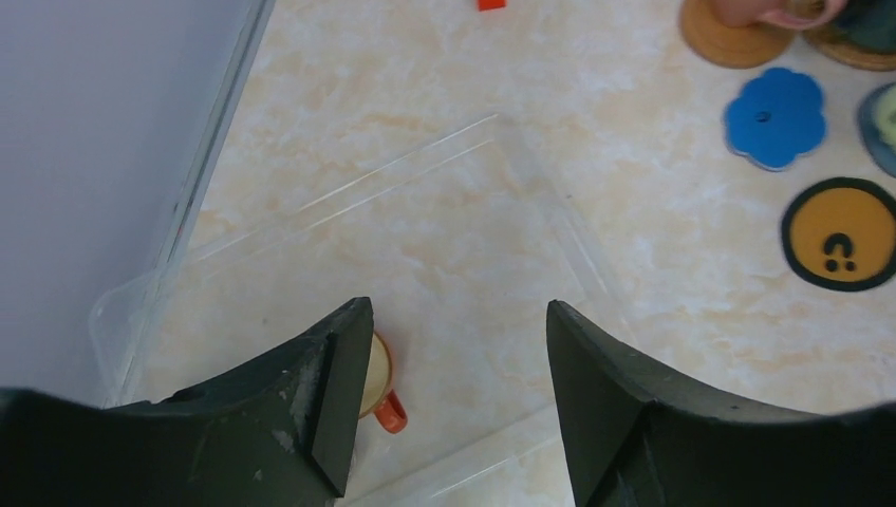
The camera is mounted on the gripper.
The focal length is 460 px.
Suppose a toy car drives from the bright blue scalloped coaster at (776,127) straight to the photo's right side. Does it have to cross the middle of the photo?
no
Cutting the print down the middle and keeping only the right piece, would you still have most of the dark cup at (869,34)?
yes
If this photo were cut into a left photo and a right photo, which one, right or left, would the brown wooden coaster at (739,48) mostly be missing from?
left
